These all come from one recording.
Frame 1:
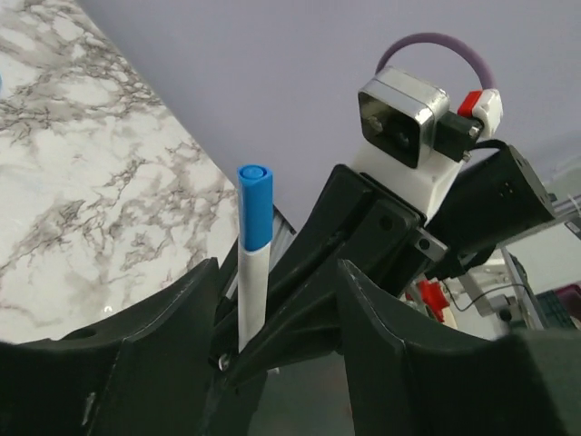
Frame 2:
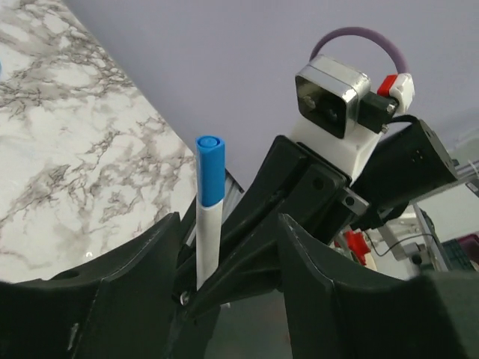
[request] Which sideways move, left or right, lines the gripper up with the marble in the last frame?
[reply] left
